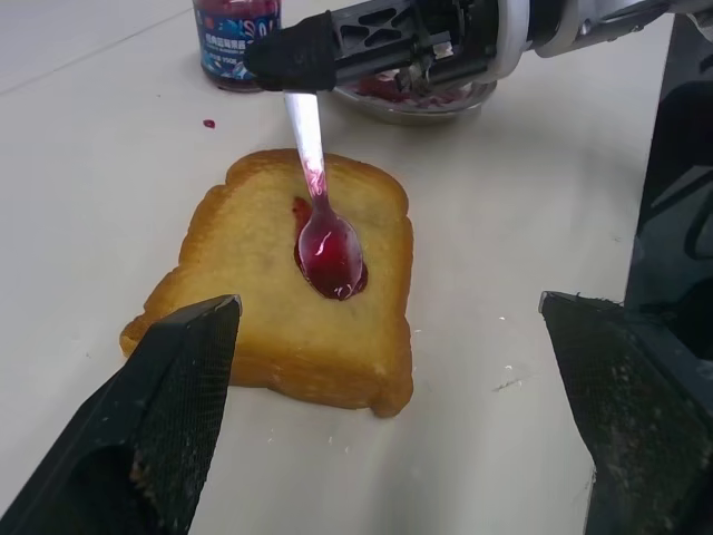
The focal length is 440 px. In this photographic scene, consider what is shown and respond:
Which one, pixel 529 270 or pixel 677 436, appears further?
pixel 529 270

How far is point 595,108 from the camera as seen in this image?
0.356m

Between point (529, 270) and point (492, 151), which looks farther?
point (492, 151)

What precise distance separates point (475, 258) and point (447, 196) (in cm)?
4.8

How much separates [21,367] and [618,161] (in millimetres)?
370

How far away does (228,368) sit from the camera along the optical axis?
9.3cm

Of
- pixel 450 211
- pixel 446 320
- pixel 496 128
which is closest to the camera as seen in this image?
pixel 446 320

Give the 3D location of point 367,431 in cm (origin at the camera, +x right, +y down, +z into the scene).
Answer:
(0.5, 6.4, 17.6)

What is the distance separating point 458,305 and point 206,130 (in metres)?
0.191

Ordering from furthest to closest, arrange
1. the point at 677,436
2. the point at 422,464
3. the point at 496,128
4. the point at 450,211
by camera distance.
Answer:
the point at 496,128
the point at 450,211
the point at 422,464
the point at 677,436

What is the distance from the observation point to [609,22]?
198 mm

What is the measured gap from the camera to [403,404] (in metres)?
0.173

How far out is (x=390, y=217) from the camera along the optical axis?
0.230m

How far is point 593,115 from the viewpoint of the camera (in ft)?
1.146

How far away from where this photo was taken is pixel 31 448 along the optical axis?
15.9 cm

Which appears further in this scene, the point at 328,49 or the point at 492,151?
the point at 492,151

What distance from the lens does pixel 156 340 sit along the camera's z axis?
72 millimetres

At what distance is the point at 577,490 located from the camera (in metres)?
0.169

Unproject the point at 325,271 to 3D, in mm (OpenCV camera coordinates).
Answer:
(-12, 1, 192)

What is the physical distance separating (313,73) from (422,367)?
0.137 meters

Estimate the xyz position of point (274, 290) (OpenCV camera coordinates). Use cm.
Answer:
(-3.3, 0.9, 18.7)

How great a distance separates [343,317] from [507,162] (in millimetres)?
181
